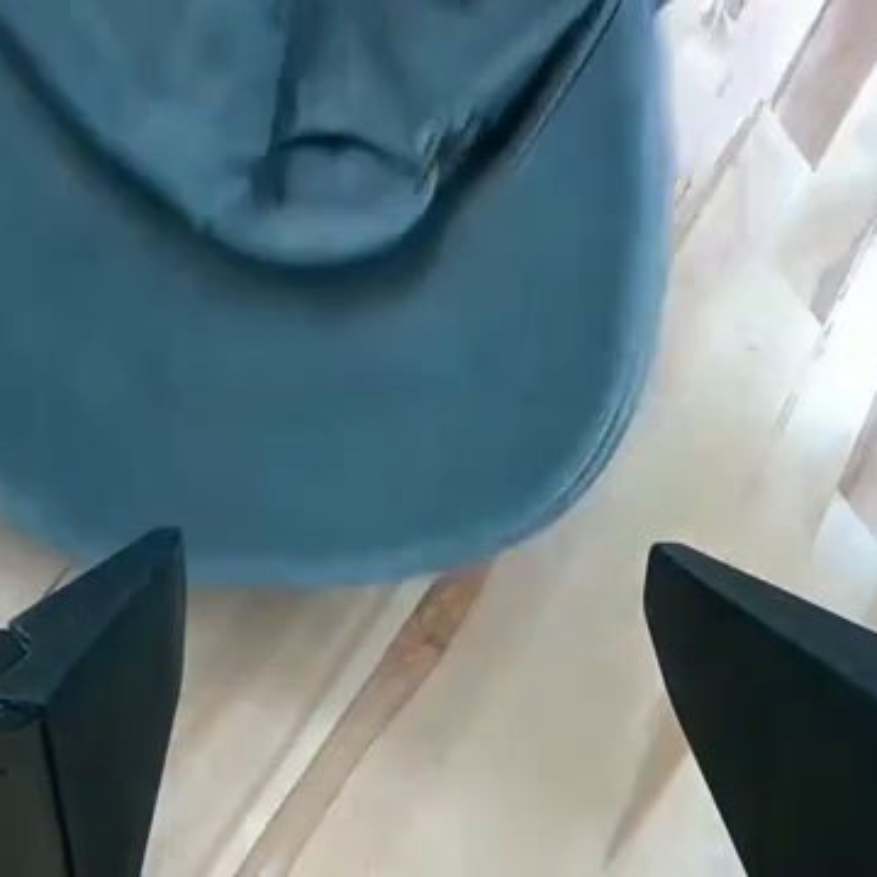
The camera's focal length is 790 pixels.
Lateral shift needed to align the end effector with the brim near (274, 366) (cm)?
3.8 centimeters to the left
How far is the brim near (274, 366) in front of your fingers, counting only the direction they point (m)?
Around 0.089 meters
